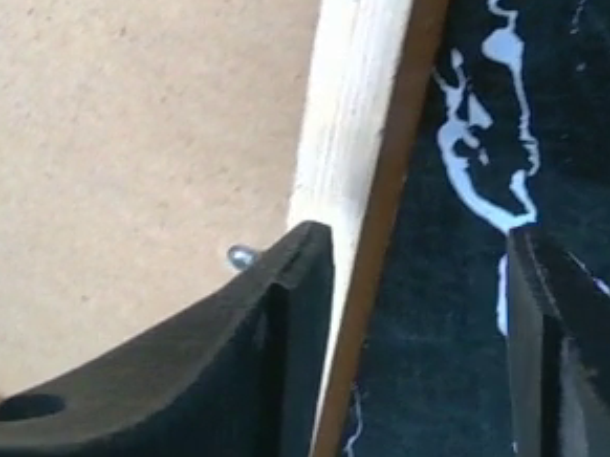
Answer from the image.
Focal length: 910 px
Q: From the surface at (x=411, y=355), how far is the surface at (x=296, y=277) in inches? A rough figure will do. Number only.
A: 4
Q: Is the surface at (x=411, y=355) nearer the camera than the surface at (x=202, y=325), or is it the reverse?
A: surface at (x=202, y=325)
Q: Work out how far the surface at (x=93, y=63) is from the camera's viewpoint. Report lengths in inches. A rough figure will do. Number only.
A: 8
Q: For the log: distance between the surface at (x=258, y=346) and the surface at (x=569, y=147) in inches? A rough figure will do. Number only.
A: 3
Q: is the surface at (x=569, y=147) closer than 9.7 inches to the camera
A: Yes.
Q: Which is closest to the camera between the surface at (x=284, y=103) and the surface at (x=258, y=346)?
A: surface at (x=258, y=346)
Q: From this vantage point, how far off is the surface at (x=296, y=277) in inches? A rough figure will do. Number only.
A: 5
